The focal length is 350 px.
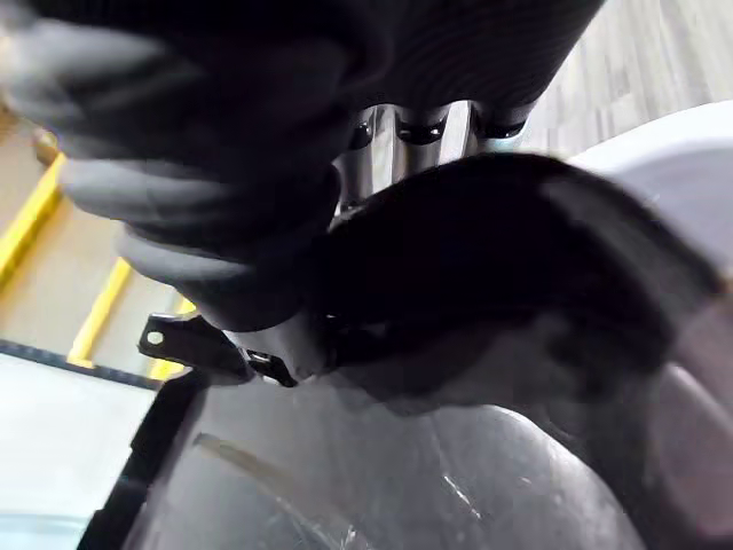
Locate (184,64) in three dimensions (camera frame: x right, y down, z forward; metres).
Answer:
(-0.017, -0.022, 0.034)

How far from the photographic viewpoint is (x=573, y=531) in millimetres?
67

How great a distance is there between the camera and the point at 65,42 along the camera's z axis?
0.03m

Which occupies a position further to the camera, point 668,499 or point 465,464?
point 465,464

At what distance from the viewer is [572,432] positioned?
2.94 inches

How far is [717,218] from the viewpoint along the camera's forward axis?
10.4 centimetres

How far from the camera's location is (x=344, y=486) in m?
0.09

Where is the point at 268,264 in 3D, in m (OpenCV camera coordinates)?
(-0.014, -0.004, 0.056)

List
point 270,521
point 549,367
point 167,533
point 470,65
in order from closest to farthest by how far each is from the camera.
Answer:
point 470,65, point 549,367, point 270,521, point 167,533

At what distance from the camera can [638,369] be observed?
2.78 inches

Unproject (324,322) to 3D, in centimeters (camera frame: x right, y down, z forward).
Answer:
(-0.8, 0.8, 8.1)

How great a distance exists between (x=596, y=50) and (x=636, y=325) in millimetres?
1023

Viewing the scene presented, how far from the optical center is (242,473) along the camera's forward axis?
128 mm

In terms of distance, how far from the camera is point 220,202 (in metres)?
0.05

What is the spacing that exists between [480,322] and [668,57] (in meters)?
0.92

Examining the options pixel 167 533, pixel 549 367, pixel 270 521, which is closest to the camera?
pixel 549 367

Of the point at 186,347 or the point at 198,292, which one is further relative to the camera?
the point at 186,347

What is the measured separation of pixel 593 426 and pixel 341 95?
0.08 metres

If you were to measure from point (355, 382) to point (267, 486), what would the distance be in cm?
5.5

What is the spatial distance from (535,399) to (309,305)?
2.20 inches

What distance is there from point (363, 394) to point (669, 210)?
0.363ft

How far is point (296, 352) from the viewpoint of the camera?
0.08 meters

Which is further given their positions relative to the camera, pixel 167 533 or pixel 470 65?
pixel 167 533
